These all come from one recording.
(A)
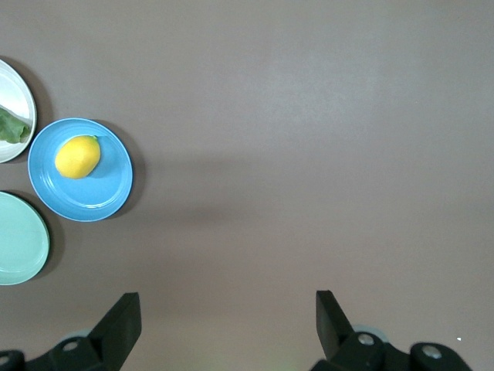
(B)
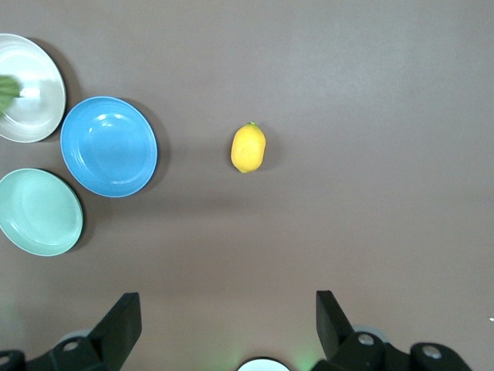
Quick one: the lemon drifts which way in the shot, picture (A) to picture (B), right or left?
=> Right.
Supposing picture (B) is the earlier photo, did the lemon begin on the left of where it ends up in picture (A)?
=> No.
